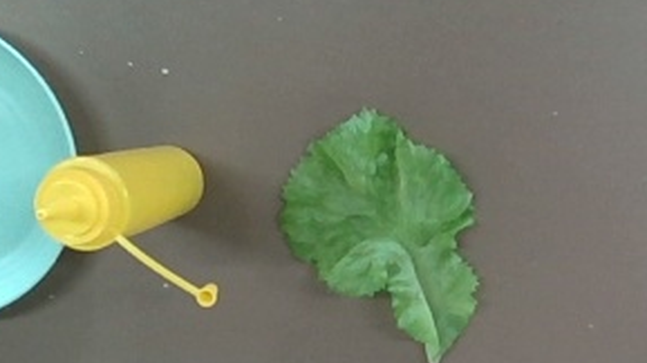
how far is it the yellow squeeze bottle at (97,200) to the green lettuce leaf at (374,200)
7.4 inches

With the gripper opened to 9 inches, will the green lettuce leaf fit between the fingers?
Yep

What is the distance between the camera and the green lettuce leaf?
22.2 inches

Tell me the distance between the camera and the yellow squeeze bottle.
16.8 inches

